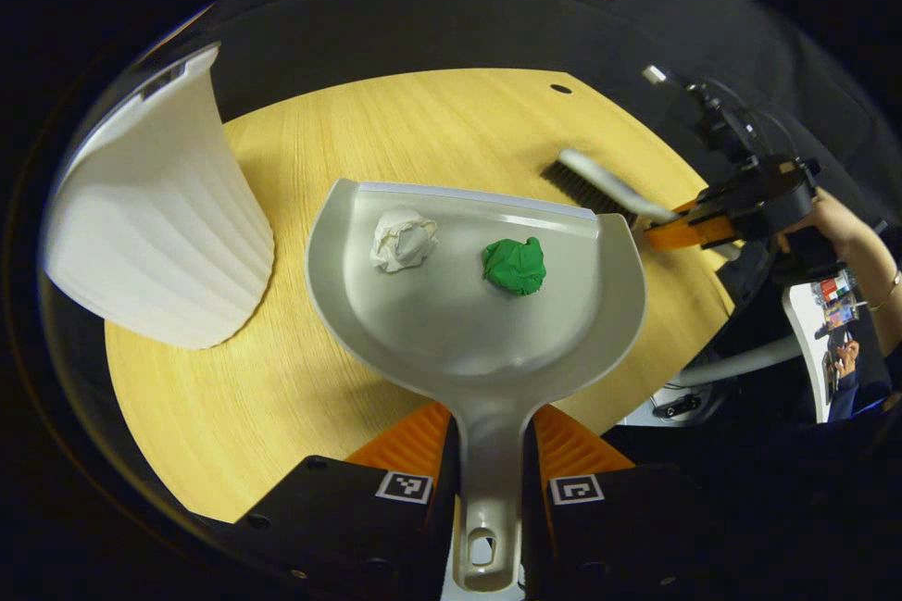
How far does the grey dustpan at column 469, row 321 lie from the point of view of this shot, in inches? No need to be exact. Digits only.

7

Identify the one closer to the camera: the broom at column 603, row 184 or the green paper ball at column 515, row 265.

green paper ball

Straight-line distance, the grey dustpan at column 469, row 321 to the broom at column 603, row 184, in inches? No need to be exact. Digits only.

9

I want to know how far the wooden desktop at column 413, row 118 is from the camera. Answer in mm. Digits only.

357

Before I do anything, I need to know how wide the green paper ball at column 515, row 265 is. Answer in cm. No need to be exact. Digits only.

4

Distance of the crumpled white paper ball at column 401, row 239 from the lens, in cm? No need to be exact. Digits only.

16

